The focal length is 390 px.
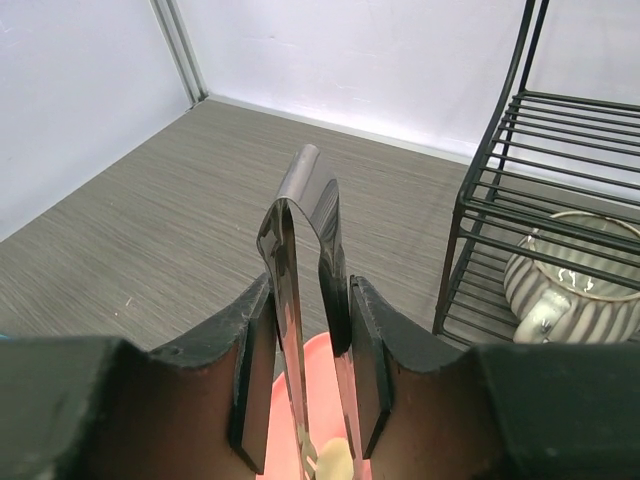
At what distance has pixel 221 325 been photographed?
89 millimetres

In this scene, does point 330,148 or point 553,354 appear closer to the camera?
point 553,354

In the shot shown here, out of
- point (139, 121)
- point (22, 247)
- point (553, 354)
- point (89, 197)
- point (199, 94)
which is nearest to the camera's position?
point (553, 354)

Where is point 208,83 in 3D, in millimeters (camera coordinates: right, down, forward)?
(-215, -296, 741)

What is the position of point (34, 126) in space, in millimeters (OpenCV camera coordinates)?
(-415, -163, 560)

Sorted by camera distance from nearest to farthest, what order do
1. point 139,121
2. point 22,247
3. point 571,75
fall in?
point 571,75, point 22,247, point 139,121

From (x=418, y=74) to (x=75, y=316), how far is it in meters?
0.490

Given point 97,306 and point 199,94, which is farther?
point 199,94

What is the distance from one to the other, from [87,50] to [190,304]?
1.469 feet

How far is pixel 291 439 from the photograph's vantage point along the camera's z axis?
30.3 cm

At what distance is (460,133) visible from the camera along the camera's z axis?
518 mm

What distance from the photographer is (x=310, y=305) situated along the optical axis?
38.8 cm

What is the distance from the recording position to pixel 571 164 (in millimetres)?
448

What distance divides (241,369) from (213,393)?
0.018 m

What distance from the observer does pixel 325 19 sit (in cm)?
51.6

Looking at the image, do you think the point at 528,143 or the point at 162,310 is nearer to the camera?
the point at 162,310

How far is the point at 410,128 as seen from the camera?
0.558m

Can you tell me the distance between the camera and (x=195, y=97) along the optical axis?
75.4 centimetres

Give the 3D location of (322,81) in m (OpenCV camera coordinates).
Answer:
(0.001, -0.238, 0.589)

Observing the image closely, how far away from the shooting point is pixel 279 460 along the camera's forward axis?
0.964 ft

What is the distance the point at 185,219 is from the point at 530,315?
1.310ft

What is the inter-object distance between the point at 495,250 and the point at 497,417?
404 millimetres

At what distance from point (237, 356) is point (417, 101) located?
0.512 m
